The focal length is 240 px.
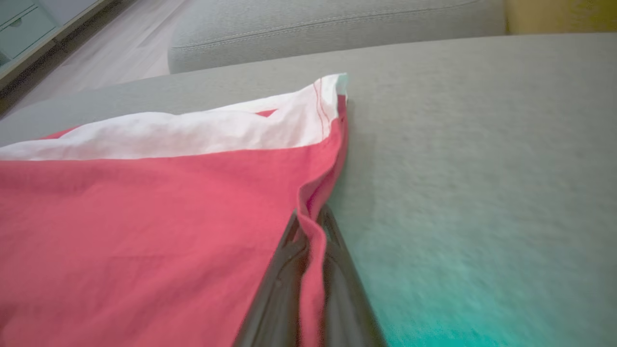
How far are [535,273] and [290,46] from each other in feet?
1.246

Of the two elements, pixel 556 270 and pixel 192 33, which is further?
pixel 192 33

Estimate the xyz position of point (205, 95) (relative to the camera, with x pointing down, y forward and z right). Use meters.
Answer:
(-0.081, 0.197, -0.086)

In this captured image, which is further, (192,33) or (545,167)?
(192,33)

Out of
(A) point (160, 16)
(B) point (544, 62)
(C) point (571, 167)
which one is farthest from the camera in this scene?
(A) point (160, 16)

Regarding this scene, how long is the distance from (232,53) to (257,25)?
0.186 ft

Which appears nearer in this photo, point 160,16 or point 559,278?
point 559,278

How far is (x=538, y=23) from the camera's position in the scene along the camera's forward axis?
11.19 inches

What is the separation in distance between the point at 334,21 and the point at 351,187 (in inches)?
12.62

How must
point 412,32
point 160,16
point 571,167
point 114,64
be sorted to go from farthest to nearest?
1. point 160,16
2. point 114,64
3. point 412,32
4. point 571,167

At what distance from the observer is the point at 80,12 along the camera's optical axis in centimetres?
167.6

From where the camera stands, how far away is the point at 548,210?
0.268 ft

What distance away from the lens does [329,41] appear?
1.097ft

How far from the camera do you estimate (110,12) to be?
2115 millimetres

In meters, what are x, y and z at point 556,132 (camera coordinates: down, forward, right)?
(-0.027, 0.100, 0.110)

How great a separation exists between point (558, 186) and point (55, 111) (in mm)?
450

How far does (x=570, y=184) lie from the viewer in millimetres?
87

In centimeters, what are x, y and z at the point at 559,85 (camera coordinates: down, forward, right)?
(-5.8, 12.0, 13.4)

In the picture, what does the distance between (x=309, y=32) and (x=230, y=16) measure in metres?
0.139

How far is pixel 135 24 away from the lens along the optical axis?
1677 mm

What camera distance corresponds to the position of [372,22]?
0.313m

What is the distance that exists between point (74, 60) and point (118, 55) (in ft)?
1.609

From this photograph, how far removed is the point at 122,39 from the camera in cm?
155.8
